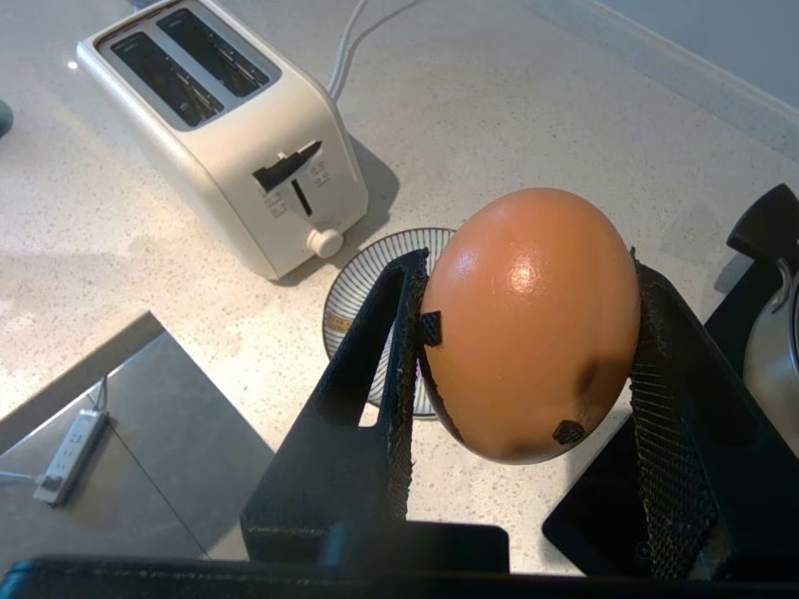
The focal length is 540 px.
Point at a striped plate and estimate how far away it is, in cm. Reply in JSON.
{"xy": [357, 277], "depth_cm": 49.7}
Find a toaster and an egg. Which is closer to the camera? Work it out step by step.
Toaster: pixel (231, 115), depth ≈ 39.5 cm
Egg: pixel (531, 300), depth ≈ 9.6 cm
Compare the depths: 9.6 < 39.5
Answer: egg
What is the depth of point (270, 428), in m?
0.450
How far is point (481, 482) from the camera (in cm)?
43.0
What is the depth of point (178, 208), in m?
0.556
